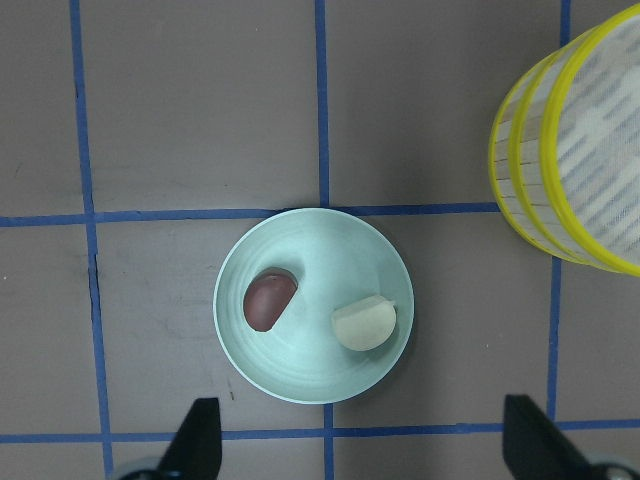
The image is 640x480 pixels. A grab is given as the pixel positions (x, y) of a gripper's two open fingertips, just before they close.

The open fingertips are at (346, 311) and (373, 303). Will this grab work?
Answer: No

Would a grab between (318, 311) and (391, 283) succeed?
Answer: No

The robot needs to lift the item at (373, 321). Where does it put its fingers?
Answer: [[327, 332], [401, 306]]

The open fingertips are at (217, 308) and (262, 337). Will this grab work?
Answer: No

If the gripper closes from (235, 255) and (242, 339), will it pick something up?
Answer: No

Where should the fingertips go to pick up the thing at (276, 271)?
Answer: [[242, 276], [293, 311]]

